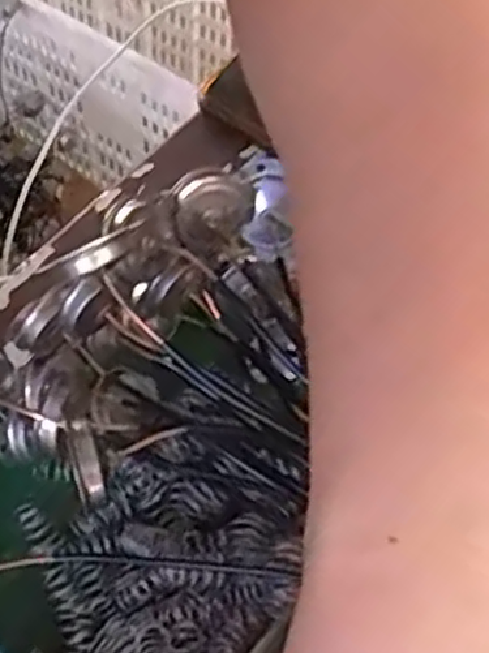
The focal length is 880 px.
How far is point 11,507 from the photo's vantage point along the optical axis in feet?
1.00

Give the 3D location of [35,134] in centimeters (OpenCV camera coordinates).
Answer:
(-27.3, -25.1, 112.1)

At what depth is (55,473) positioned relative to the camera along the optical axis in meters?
0.31

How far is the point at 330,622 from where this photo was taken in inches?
6.73

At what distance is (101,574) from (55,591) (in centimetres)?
1.7

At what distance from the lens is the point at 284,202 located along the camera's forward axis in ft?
0.96

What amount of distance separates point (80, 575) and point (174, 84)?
2.342 feet

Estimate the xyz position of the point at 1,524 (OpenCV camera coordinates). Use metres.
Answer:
(-0.084, 0.069, 0.302)

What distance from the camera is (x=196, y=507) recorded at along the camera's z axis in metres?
0.30

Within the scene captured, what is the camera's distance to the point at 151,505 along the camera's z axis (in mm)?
302

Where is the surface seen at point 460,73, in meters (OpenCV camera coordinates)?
(0.051, -0.061, 0.214)

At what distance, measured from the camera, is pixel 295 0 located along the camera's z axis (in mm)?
237

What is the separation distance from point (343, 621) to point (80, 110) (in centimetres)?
95.9

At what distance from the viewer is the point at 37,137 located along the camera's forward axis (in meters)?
1.13

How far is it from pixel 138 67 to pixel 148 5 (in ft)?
0.47

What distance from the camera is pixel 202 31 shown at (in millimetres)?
1033
